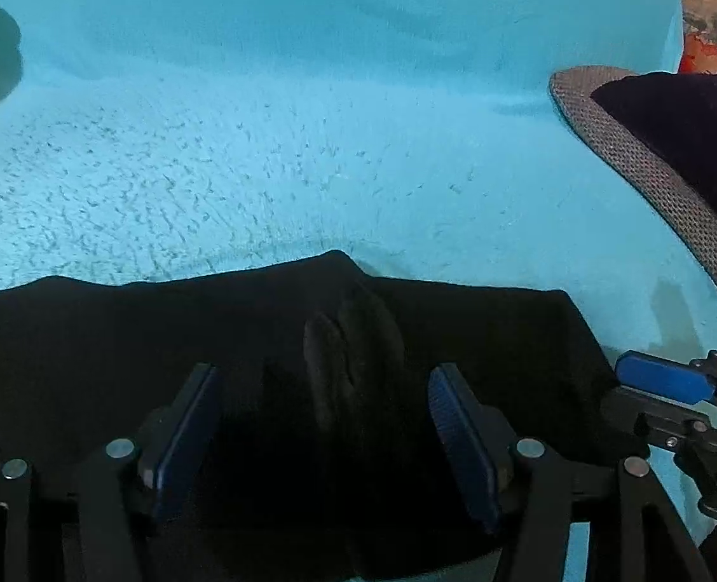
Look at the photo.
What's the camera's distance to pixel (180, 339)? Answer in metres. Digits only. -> 0.160
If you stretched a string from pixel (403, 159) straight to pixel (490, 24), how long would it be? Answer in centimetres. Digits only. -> 34.0
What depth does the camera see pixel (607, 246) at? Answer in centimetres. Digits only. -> 33.9
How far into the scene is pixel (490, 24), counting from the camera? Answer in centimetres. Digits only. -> 46.6
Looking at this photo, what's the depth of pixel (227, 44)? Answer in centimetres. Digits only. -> 44.0
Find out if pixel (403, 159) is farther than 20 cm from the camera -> Yes.
